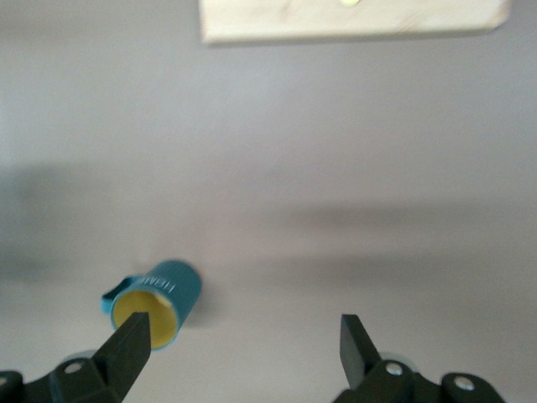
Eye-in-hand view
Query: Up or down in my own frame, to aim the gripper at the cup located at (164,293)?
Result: down
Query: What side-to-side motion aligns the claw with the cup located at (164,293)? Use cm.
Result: 10.7 left
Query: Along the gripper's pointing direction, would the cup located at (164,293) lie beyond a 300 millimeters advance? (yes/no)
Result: no
